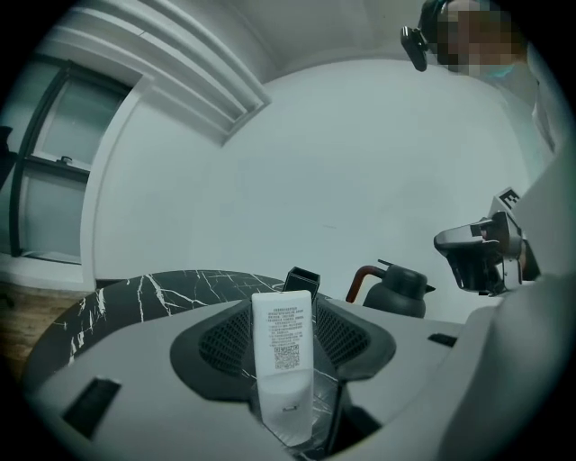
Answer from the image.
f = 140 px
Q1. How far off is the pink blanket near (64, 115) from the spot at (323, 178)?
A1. This photo doesn't show any pink blanket.

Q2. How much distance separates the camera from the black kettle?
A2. The black kettle sits about 207 millimeters away.

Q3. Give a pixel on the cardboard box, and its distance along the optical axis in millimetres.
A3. I can't find the cardboard box in this picture.

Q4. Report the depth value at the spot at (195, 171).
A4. Roughly 1083 millimeters from the viewpoint.

